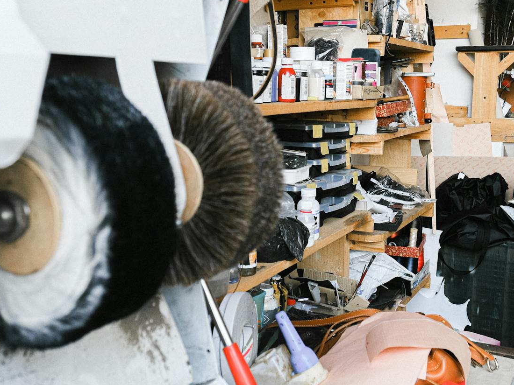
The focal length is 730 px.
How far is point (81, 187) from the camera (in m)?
0.729
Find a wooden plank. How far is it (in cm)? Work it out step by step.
Position in the image: (326, 239)
Opposite edges: (227, 290), (369, 212)
Apparent size = √((369 − 227)² + (290 − 212)²) = 162 px
True size ≈ 44.5 cm
Distance from the camera = focal length × true size ÷ apparent size = 730 × 44.5 ÷ 162 = 200.5 cm
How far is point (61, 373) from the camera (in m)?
0.859
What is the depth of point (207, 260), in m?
0.911
